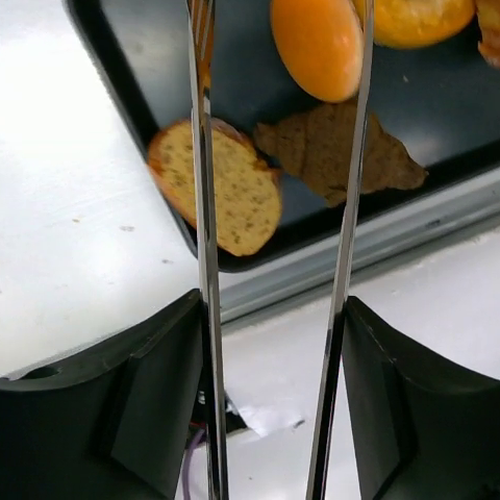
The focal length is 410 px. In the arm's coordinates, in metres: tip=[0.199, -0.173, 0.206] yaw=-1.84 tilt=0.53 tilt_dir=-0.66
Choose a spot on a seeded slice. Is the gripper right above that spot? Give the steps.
Seeded slice: pixel (220, 185)
Spot straight below the gripper: (233, 191)
Offset right in the image: about -0.009 m
Offset up in the image: about 0.006 m
Image right, in the arm's axes = (cos(yaw), sin(yaw)) = (cos(-1.84), sin(-1.84)) = (-0.266, -0.964)
Image up, in the arm's axes = (-sin(yaw), cos(yaw)) = (0.964, -0.266)
Move = offset right * image right + offset up * image up = -0.009 * (-0.266, -0.964) + 0.006 * (0.964, -0.266) = (0.008, 0.007) m
New position = tip + move = (0.199, -0.173) + (0.008, 0.007) = (0.207, -0.166) m
Distance to move = sqrt(0.008^2 + 0.007^2) = 0.011 m
Lined up (within 0.02 m)? 0.011 < 0.02, so yes
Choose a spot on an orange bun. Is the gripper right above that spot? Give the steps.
Orange bun: pixel (317, 44)
Spot straight below the gripper: (233, 191)
Offset right in the image: about 0.055 m
Offset up in the image: about 0.096 m
Image right, in the arm's axes = (cos(yaw), sin(yaw)) = (cos(-1.84), sin(-1.84)) = (-0.266, -0.964)
Image up, in the arm's axes = (-sin(yaw), cos(yaw)) = (0.964, -0.266)
Move = offset right * image right + offset up * image up = 0.055 * (-0.266, -0.964) + 0.096 * (0.964, -0.266) = (0.078, -0.079) m
New position = tip + move = (0.199, -0.173) + (0.078, -0.079) = (0.277, -0.252) m
Distance to move = sqrt(0.078^2 + (-0.079)^2) = 0.111 m
Lined up (within 0.02 m)? 0.111 >= 0.02, so no
